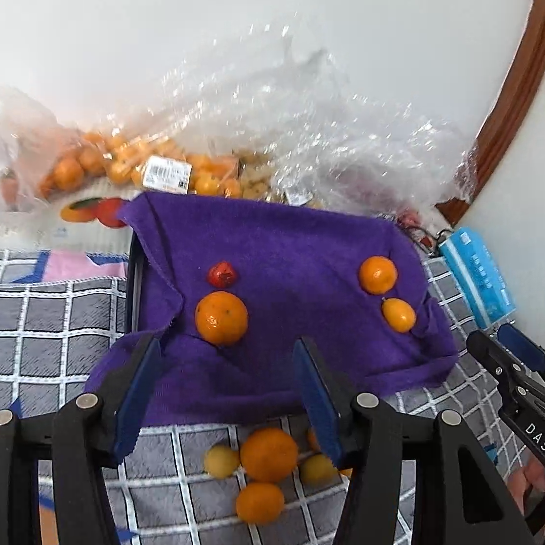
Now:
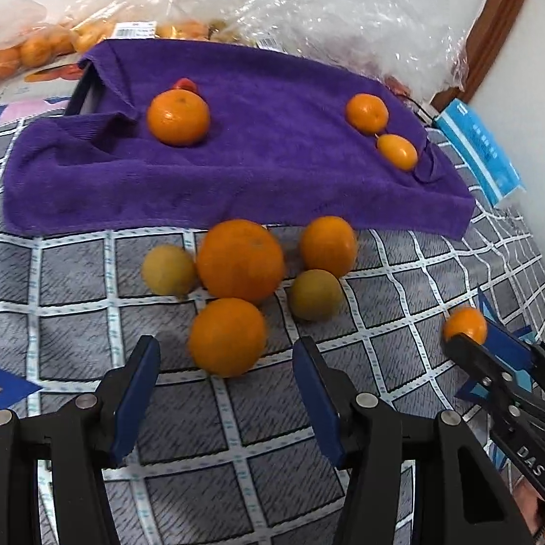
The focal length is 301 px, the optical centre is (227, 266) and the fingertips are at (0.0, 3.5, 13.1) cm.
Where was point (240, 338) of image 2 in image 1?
[267, 508]
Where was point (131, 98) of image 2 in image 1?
[174, 278]
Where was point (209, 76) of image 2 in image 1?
[240, 237]
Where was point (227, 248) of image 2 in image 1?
[262, 457]
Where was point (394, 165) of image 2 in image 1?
[395, 330]
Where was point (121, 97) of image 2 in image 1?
[167, 282]
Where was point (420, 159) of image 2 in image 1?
[418, 318]
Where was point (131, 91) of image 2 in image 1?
[173, 266]
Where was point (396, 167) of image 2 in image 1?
[396, 331]
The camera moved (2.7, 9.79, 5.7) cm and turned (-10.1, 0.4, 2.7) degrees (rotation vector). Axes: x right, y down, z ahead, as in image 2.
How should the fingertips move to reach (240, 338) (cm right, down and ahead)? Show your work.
In image 1: (267, 508)
Lens distortion: too large to triangulate
Depth by eye ~ 11.2 cm
Right of the camera = (x - centre x) * depth / focal length = (240 - 227) * 11.2 / 301 = 0.5 cm
Down from the camera = (y - centre y) * depth / focal length = (338 - 266) * 11.2 / 301 = 2.7 cm
From the fingertips = (right, down, depth) - fingertips = (0.5, 2.7, 11.2) - (0.0, 3.5, 13.1) = (0.5, -0.8, -1.9) cm
Between the fingers? maybe
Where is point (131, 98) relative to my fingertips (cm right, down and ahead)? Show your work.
In image 1: (174, 278)
Lens distortion: too large to triangulate
Depth by eye ~ 20.7 cm
Right of the camera ~ -7.8 cm
Down from the camera ~ -13.5 cm
From the fingertips = (right, down, depth) - fingertips = (-7.8, -13.5, 20.7) - (0.0, 3.5, 13.1) = (-7.8, -17.0, 7.6) cm
Between the fingers? no
